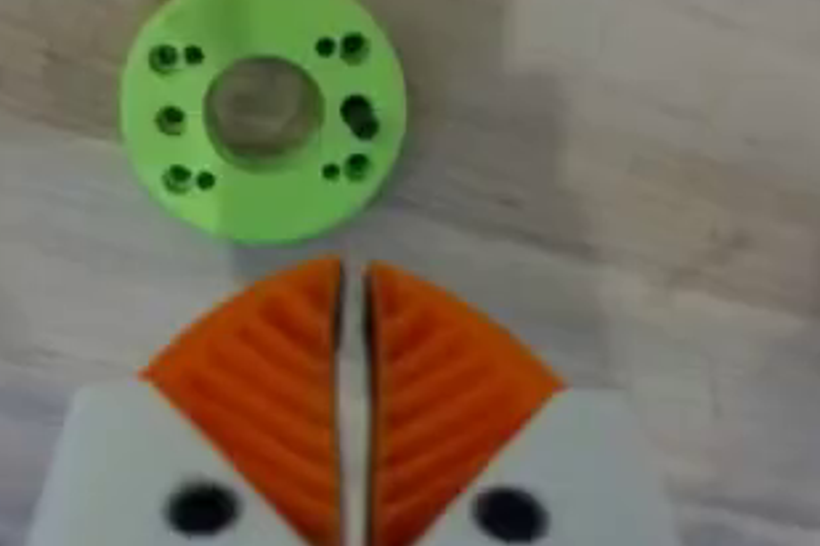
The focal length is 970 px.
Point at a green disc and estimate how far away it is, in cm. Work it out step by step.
Location: (261, 9)
Endpoints: (120, 104), (404, 104)
Size in the image = 404 − 120 = 284 px
Physical size ≈ 8.7 cm
Distance = focal length × physical size / size in the image = 970 × 8.7 / 284 = 29.7 cm
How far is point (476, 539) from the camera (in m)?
0.13
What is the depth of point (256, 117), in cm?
31.6
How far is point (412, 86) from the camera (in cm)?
31.9
